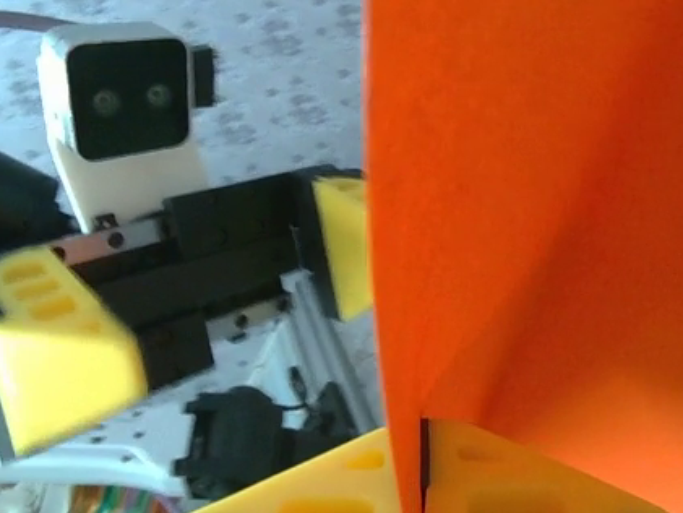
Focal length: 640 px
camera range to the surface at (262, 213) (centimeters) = 26.8
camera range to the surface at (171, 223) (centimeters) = 25.1
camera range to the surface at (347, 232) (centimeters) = 24.1
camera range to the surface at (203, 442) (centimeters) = 51.4
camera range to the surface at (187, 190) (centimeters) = 26.4
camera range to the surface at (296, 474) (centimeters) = 7.7
